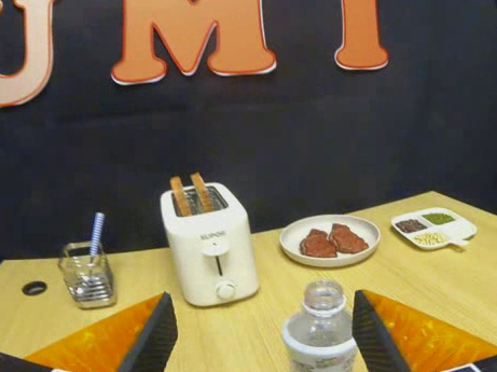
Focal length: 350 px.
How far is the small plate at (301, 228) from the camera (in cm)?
69.3
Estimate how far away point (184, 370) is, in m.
0.34
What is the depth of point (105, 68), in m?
0.65
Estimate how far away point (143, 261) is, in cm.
64.5
